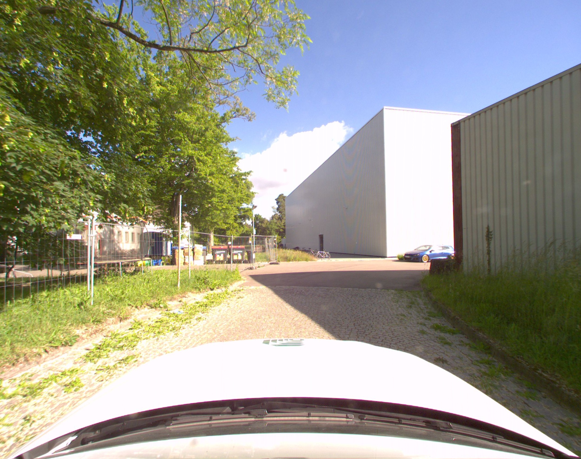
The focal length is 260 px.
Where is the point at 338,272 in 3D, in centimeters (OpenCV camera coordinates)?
(237, 216, 1273)

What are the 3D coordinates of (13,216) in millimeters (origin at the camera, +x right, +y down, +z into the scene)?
(-3598, -164, 3170)

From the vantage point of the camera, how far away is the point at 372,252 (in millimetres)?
27477

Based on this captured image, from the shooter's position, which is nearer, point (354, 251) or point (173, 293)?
point (173, 293)

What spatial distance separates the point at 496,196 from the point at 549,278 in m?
5.36

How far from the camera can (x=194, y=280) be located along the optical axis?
26.5 feet

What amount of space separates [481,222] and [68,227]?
10.6 metres

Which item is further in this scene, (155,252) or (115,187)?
(155,252)

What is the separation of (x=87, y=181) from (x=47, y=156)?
2.38m

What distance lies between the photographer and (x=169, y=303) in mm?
5932

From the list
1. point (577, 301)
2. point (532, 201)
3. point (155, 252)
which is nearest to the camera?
point (577, 301)

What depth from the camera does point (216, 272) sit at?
9758mm

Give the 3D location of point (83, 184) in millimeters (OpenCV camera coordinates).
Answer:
(-4081, -858, 4889)

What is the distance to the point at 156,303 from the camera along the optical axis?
5812 mm

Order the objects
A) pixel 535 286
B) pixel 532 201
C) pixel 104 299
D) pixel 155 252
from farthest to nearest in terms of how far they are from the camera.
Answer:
pixel 155 252, pixel 532 201, pixel 104 299, pixel 535 286

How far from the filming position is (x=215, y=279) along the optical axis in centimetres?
883

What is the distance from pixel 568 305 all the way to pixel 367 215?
25.5 metres

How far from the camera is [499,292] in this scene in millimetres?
4477

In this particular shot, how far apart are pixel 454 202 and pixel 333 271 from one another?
234 inches

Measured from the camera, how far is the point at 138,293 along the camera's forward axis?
5.97 metres

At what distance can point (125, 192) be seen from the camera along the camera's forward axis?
20.6ft

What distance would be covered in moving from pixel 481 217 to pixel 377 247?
18261 millimetres

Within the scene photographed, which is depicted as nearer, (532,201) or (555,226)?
(555,226)
